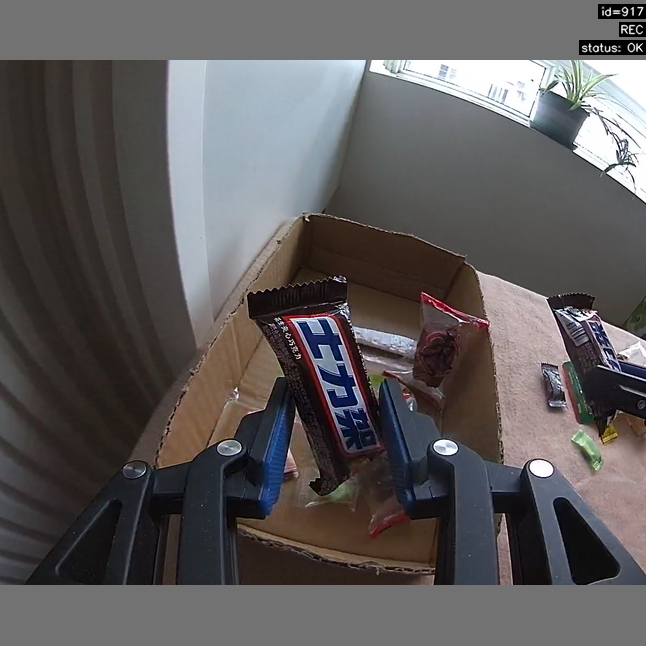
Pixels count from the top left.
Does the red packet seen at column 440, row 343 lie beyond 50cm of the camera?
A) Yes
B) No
B) No

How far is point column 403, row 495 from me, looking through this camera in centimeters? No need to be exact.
7cm

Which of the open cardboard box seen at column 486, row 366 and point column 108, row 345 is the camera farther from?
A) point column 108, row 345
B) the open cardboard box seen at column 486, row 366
A) point column 108, row 345

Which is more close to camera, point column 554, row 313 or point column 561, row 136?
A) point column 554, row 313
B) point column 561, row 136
A) point column 554, row 313

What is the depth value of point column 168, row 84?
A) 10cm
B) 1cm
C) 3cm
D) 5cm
A) 10cm

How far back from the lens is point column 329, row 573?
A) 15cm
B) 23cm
A) 15cm

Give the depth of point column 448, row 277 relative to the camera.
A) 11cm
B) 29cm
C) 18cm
B) 29cm

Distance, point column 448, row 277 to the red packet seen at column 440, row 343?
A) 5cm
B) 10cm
B) 10cm

